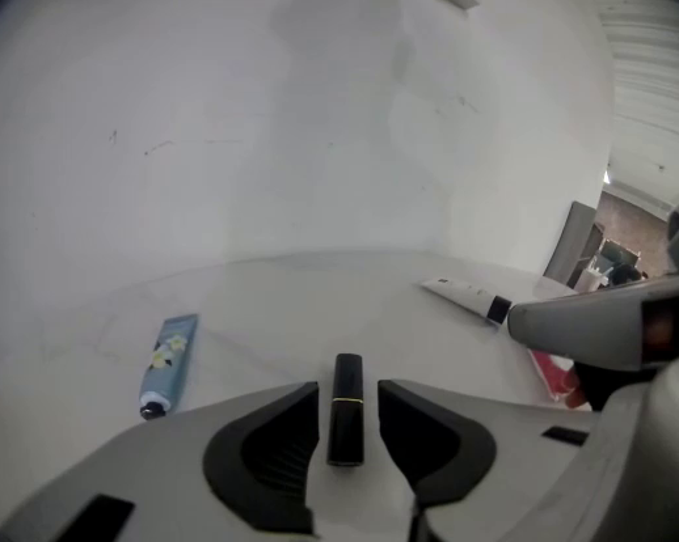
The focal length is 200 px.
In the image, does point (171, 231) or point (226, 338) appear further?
point (171, 231)

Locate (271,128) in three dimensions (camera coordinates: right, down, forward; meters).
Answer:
(-0.089, -0.193, 0.229)

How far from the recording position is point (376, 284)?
0.26 m

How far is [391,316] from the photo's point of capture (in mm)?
206

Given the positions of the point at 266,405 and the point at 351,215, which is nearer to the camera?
the point at 266,405

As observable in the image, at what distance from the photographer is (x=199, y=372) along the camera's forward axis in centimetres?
12.2

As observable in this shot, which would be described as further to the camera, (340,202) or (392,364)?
(340,202)

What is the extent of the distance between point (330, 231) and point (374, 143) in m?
0.16

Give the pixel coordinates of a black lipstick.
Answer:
(346, 406)

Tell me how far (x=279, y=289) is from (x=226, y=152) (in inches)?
7.78

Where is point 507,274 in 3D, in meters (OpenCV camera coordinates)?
(0.367, 0.001, 0.355)

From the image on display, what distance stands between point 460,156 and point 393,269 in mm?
281

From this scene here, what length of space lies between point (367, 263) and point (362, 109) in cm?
23.9

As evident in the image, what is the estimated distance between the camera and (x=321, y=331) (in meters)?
0.18

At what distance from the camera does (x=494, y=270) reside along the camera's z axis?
14.35 inches

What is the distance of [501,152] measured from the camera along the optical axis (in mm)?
357

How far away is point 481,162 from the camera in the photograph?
0.35 metres

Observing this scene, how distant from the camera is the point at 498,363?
6.00 inches
